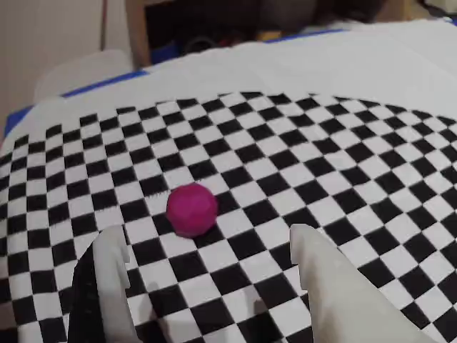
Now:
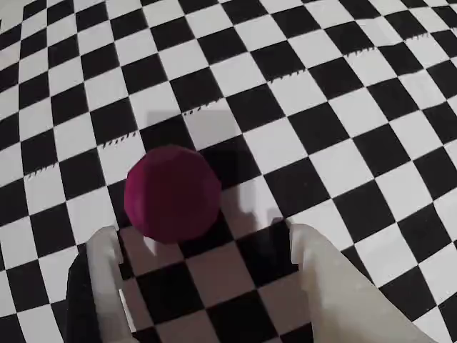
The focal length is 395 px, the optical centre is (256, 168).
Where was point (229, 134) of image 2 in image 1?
[222, 190]
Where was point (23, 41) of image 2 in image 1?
[84, 139]
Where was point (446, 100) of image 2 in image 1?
[357, 164]
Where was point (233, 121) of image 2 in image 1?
[224, 184]
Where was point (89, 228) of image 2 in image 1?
[140, 236]
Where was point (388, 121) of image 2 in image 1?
[316, 178]
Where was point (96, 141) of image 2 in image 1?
[144, 195]
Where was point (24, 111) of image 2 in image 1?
[92, 178]
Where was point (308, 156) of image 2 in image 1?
[267, 198]
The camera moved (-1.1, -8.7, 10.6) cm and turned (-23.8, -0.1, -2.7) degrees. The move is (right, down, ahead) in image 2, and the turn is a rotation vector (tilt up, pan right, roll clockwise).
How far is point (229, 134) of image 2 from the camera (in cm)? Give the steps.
In image 1: (222, 190)
Lens distortion: small
Corrected for the turn = (222, 190) rotated by (23.8, 0.1, 2.7) degrees = (223, 18)
Parallax in y = 18 - 134 = -116 px
Pixels from centre = 18 - 168 = -150 px
Depth = (focal length * move down - pixels from centre * move ahead) / parallax = (395 * (-8.7) - (-150) * 10.6) / (-116) = (-3436.5 - (-1590)) / (-116) = -1846.5 / (-116) = 15.9 cm
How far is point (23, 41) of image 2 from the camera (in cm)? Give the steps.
In image 1: (84, 139)
Lens distortion: too large to triangulate
Depth ≈ 18.8 cm
